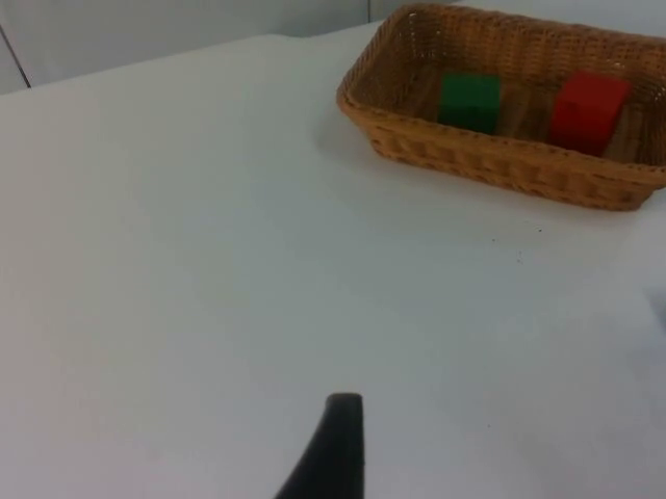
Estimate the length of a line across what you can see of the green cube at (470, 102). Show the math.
Actual span ≈ 4.9 cm
Edge pixels: (440, 99), (498, 105)
Span in pixels = sqrt((498 - 440)^2 + (105 - 99)^2) = 58 px
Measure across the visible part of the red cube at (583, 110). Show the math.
Actual span ≈ 5.0 cm
Edge pixels: (556, 103), (616, 120)
Span in pixels = sqrt((616 - 556)^2 + (120 - 103)^2) = 62 px
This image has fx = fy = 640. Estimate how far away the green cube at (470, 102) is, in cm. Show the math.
Distance = focal length * actual span / span in pixels = 640 * 4.9 / 58 = 54.1 cm
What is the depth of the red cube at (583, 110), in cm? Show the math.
Distance = focal length * actual span / span in pixels = 640 * 5.0 / 62 = 51.6 cm
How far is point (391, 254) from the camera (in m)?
0.52
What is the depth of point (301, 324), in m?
0.48
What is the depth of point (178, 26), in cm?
70.2
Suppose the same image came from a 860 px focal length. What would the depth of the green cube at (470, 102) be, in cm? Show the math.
Distance = focal length * actual span / span in pixels = 860 * 4.9 / 58 = 72.7 cm
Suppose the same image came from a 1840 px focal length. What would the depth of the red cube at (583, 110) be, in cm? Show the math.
Distance = focal length * actual span / span in pixels = 1840 * 5.0 / 62 = 148.4 cm
